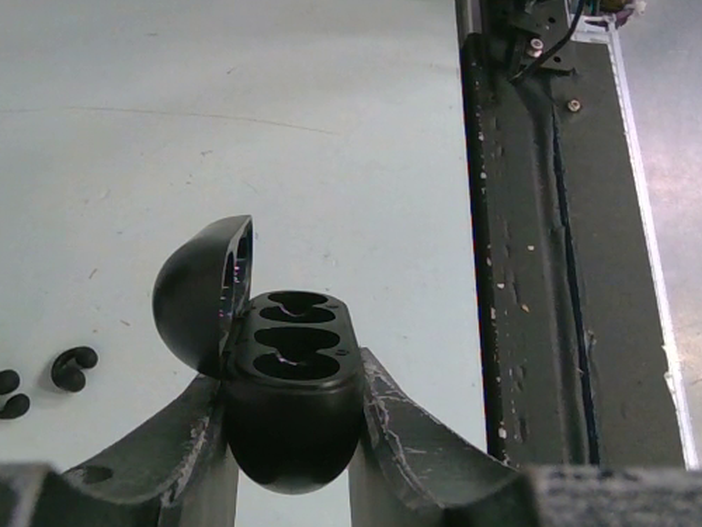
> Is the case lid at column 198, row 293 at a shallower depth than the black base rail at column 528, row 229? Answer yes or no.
yes
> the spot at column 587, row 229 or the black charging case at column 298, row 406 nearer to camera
the black charging case at column 298, row 406
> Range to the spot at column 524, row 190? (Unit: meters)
0.442 m
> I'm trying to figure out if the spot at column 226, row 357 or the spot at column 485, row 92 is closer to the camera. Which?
the spot at column 226, row 357
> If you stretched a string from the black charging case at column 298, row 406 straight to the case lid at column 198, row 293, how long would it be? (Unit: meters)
0.027 m
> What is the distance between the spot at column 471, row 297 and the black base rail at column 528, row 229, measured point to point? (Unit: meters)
0.069 m
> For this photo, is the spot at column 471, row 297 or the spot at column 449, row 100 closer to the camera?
the spot at column 471, row 297
